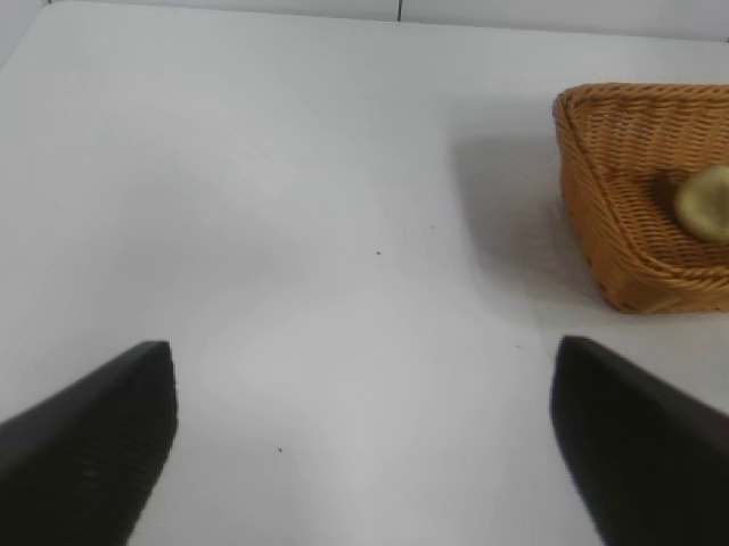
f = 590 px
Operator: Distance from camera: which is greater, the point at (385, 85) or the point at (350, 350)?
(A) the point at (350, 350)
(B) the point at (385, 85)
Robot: B
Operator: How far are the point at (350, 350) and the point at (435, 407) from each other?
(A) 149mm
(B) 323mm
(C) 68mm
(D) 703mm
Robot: C
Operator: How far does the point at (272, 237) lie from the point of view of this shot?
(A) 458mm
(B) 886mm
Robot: A
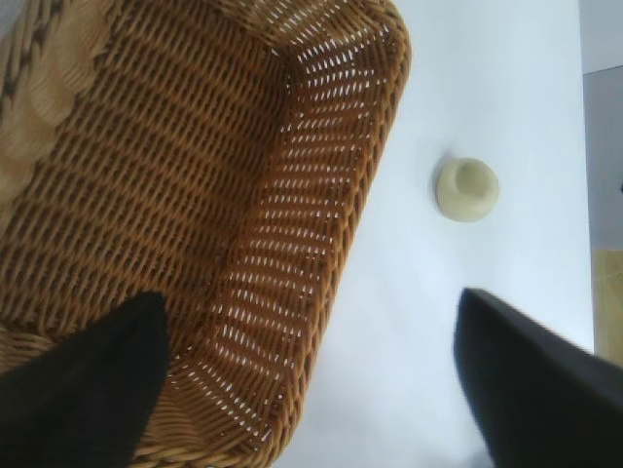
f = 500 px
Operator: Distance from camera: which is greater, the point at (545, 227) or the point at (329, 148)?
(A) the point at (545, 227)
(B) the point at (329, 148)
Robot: A
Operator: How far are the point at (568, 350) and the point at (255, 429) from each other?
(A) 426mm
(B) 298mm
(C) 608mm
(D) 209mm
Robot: D
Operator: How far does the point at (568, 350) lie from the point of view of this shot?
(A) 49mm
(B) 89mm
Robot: B
